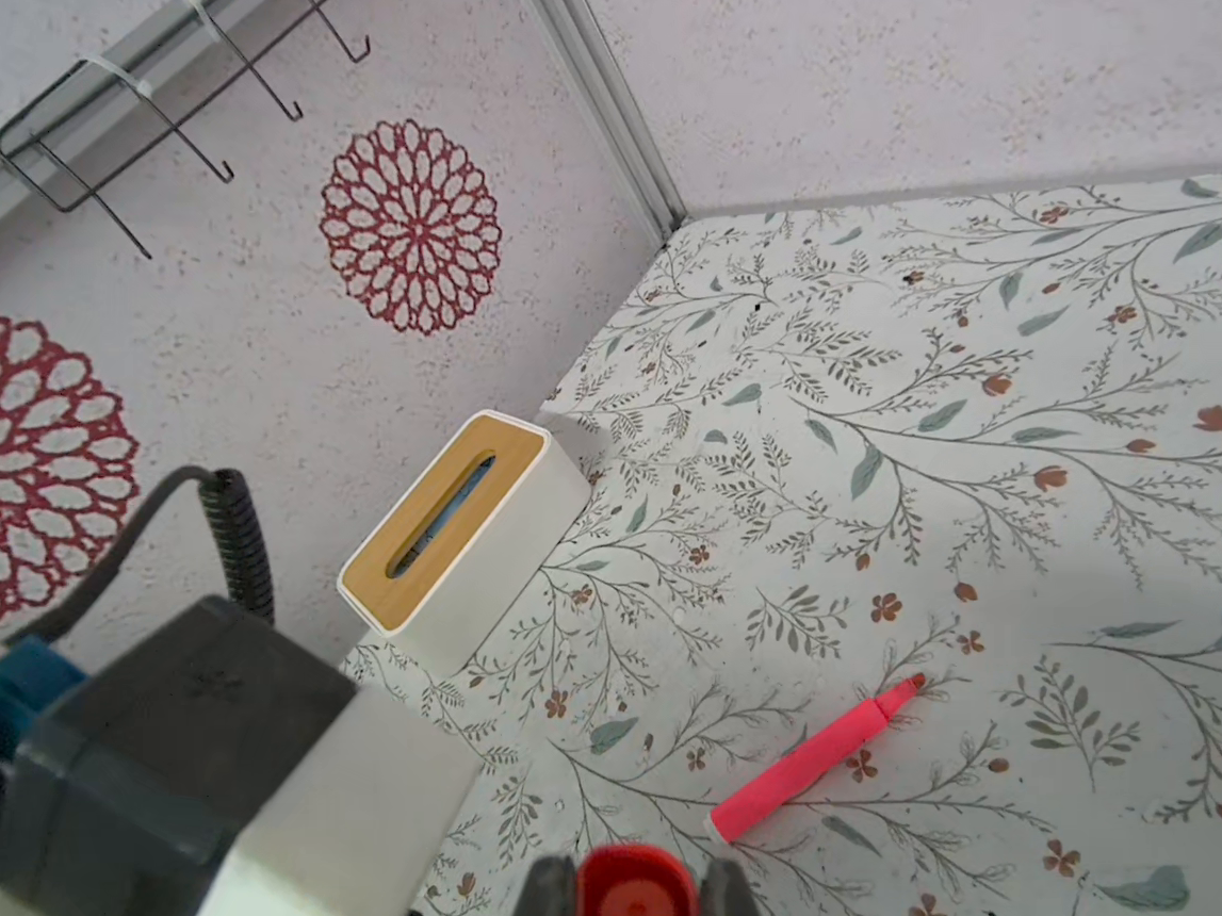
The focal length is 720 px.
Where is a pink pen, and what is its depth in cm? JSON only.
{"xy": [862, 723], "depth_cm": 33.4}
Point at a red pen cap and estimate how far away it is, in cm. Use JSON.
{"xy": [635, 888], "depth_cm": 8.3}
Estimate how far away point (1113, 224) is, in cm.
45.0
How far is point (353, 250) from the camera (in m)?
0.615
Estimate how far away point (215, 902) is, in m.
0.078
